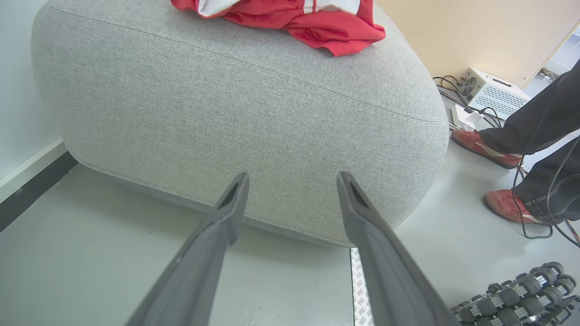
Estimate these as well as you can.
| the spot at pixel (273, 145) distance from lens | 9.6 in. |
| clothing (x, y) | (308, 18) |
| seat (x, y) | (226, 100) |
